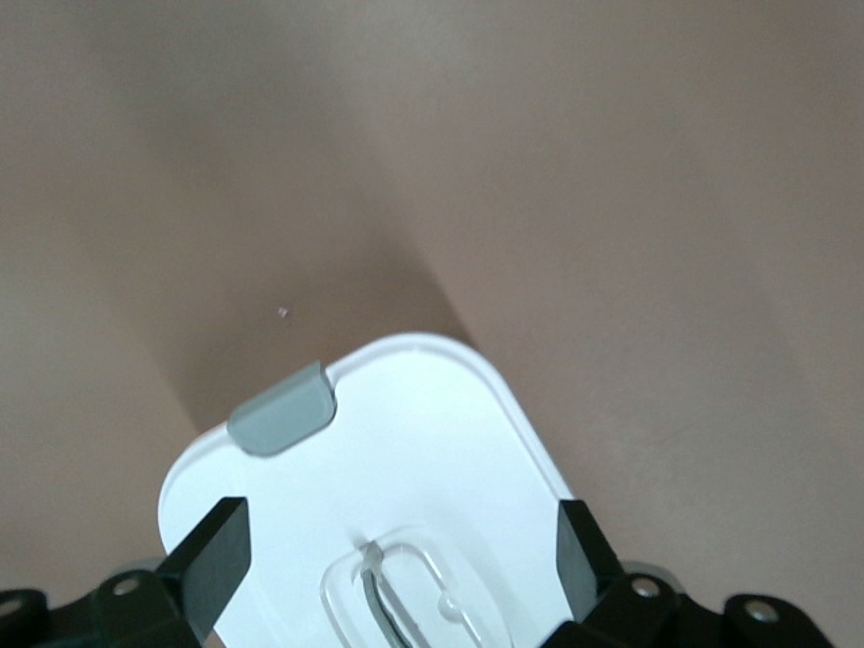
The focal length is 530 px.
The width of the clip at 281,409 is 36 mm.
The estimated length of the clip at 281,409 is 66 mm.
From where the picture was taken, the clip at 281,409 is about 294 mm away.
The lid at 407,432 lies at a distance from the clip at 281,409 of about 72 mm.
